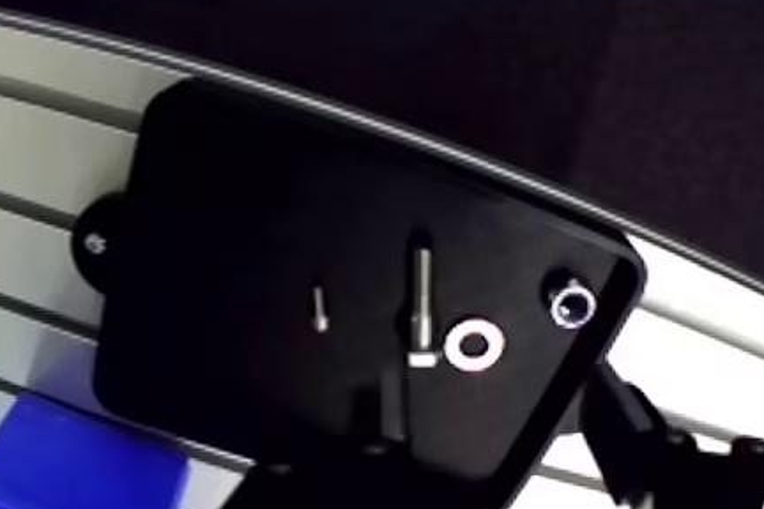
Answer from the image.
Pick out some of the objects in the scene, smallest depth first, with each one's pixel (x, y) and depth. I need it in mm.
- silver metal bolt: [421, 354], 266 mm
- silver metal washer: [494, 336], 276 mm

